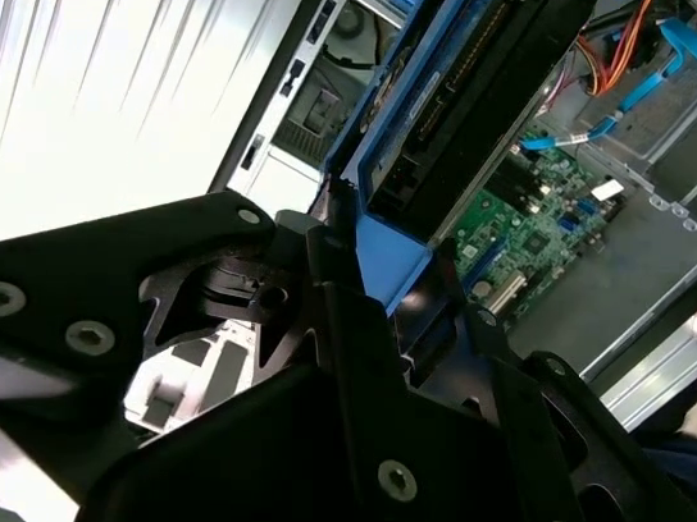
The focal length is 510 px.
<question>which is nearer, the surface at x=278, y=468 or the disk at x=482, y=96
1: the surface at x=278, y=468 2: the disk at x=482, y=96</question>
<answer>1</answer>
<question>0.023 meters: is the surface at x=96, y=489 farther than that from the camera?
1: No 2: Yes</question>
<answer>2</answer>
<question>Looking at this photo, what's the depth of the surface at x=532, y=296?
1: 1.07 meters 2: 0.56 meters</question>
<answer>2</answer>
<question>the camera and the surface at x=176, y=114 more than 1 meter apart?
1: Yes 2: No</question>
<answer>2</answer>
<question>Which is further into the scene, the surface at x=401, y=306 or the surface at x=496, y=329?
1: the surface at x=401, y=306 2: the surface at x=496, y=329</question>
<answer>1</answer>
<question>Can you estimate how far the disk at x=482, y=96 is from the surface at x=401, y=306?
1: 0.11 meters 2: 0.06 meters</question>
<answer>2</answer>
